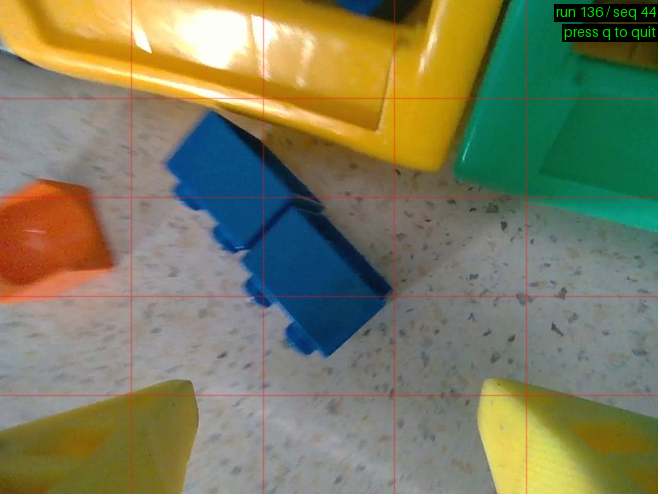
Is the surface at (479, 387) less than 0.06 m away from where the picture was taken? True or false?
False
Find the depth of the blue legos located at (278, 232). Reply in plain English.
The camera is separated from the blue legos located at (278, 232) by 0.096 m.
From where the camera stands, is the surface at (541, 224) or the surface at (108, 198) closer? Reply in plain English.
The nearer to the camera, of the surface at (541, 224) and the surface at (108, 198), is the surface at (541, 224).
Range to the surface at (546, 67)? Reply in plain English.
The depth of the surface at (546, 67) is 0.063 m.
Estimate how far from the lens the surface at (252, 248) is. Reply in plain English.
The distance between the lens and the surface at (252, 248) is 0.097 m.
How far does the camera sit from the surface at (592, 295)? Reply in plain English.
From the viewpoint of this photo, the surface at (592, 295) is 0.109 m away.
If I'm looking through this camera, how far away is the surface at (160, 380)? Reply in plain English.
Along the camera's viewing axis, the surface at (160, 380) is 0.137 m out.
